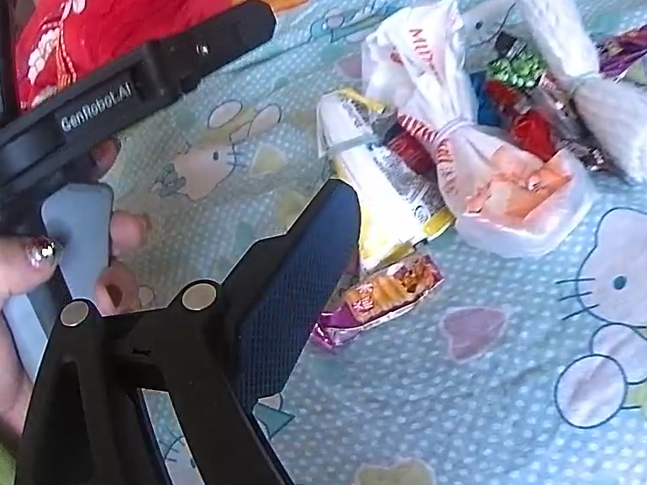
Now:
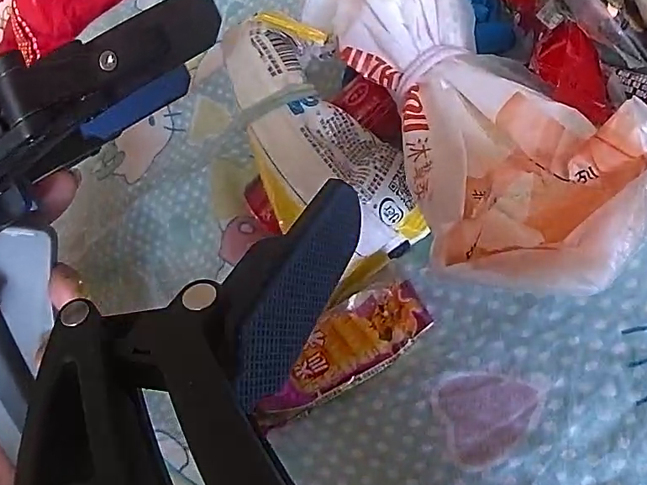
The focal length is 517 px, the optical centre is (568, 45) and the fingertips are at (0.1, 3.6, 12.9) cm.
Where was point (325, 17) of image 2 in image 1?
[385, 95]
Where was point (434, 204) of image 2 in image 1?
[457, 199]
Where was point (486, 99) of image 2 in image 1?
[485, 148]
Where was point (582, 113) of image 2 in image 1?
[538, 157]
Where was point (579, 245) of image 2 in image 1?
[530, 222]
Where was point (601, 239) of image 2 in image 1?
[542, 220]
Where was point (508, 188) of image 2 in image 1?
[496, 191]
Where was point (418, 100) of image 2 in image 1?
[447, 146]
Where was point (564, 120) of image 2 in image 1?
[528, 160]
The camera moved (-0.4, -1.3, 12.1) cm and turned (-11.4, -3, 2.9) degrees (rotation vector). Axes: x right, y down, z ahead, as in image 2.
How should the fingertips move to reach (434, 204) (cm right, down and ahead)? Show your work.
Same point in image 1: (457, 199)
Lens distortion: small
Corrected for the turn = (457, 199) rotated by (11.4, 3, -2.9) degrees = (494, 95)
Parallax in y = 95 - 204 = -109 px
Pixels from centre = 95 - 45 = 50 px
Depth = (focal length × move down - pixels from centre × move ahead) / parallax = (517 × (-1.3) - 50 × 12.1) / (-109) = (-672.1 - 605) / (-109) = -1277.1 / (-109) = 11.7 cm
Right of the camera ≈ -3.2 cm
Down from the camera ≈ 3.8 cm
Offset = (right, down, depth) - fingertips = (-3.2, 3.8, 11.7) - (0.1, 3.6, 12.9) = (-3.3, 0.2, -1.2) cm
Between the fingers? maybe
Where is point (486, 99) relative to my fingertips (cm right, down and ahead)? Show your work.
Same point in image 1: (485, 148)
Lens distortion: small
Corrected for the turn = (485, 148) rotated by (11.4, 3, -2.9) degrees = (517, 47)
Parallax in y = 47 - 99 = -52 px
Pixels from centre = 47 - 45 = 2 px
Depth = (focal length × move down - pixels from centre × move ahead) / parallax = (517 × (-1.3) - 2 × 12.1) / (-52) = (-672.1 - 24.2) / (-52) = -696.3 / (-52) = 13.4 cm
Right of the camera = (x - centre x) × depth / focal length = (486 - 568) × 13.4 / 517 = -2.1 cm
Down from the camera = (y - centre y) × depth / focal length = (99 - 45) × 13.4 / 517 = 1.4 cm
Offset = (right, down, depth) - fingertips = (-2.1, 1.4, 13.4) - (0.1, 3.6, 12.9) = (-2.2, -2.2, 0.5) cm
Between the fingers? no
